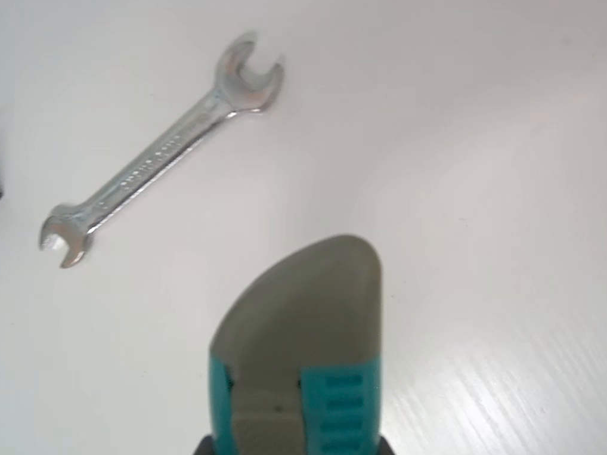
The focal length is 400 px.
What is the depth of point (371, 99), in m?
0.182
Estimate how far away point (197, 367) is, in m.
0.207
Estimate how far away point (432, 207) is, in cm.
18.1
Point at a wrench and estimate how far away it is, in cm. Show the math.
Location: (243, 91)
Edges: (65, 245), (252, 73)
Size in pixels = sqrt((252 - 65)^2 + (245 - 73)^2) = 254 px
Physical size: about 12.7 cm
Distance = focal length * physical size / size in pixels = 400 * 12.7 / 254 = 20.0 cm
